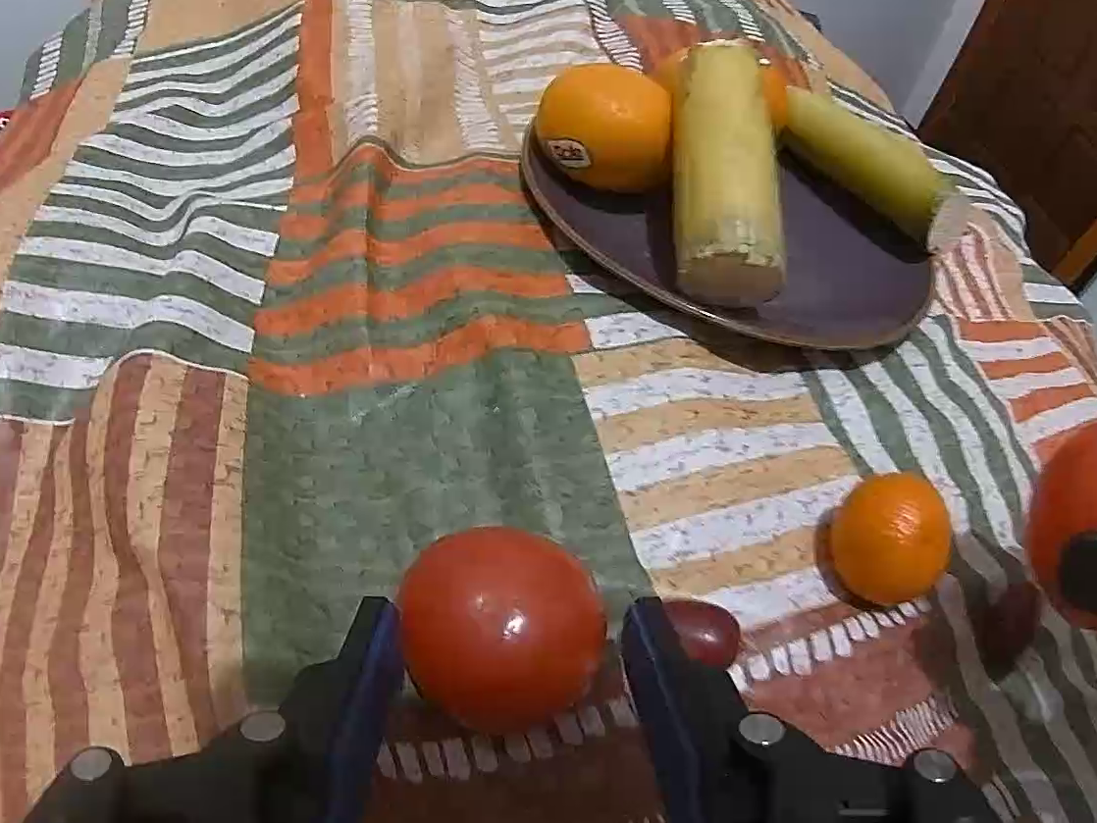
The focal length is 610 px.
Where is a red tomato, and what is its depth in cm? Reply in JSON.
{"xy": [504, 617], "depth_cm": 11.2}
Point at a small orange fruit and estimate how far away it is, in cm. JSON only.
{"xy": [892, 524], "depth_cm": 13.4}
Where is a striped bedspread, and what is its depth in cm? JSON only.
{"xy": [232, 321], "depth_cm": 17.7}
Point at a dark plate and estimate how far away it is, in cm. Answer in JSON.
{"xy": [859, 285], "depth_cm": 21.7}
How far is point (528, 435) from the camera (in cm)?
17.0
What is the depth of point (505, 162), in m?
0.234
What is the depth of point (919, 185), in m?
0.200
